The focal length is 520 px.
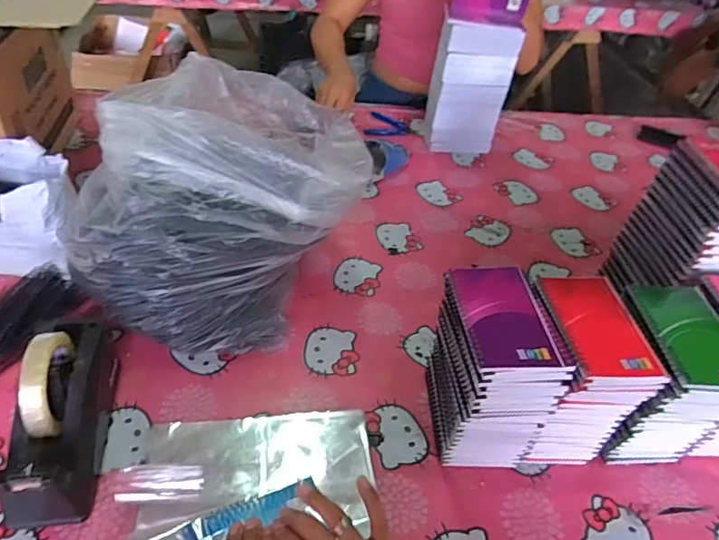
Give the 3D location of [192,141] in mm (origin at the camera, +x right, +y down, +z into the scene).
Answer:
(-198, -153, 600)

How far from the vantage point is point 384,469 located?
2.008 ft

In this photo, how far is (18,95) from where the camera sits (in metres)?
0.821

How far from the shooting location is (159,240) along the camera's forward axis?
1.982ft

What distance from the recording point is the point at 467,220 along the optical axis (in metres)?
0.978

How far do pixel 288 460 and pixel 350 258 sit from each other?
14.48 inches

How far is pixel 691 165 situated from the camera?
2.163 feet

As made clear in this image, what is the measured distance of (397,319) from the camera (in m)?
0.784

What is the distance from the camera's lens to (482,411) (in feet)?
1.731

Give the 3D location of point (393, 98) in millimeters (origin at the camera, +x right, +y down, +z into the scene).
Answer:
(85, -436, 1307)

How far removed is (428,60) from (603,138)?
0.483 m

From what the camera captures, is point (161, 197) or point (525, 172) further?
point (525, 172)

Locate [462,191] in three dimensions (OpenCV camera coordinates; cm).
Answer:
(20.7, -16.0, 105.2)

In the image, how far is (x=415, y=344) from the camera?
75.3cm

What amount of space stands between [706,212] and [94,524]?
2.514 feet

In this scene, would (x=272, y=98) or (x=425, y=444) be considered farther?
(x=272, y=98)

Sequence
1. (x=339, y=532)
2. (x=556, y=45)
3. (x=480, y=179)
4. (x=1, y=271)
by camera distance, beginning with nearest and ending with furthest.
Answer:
(x=339, y=532) < (x=1, y=271) < (x=480, y=179) < (x=556, y=45)

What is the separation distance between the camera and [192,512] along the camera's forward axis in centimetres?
56.9

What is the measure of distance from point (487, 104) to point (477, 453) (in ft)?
2.437

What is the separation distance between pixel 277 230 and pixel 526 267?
0.482 metres

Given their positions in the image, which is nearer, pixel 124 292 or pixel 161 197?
pixel 161 197

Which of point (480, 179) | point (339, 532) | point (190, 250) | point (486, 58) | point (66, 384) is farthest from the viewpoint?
point (480, 179)

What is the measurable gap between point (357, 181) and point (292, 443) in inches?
13.09
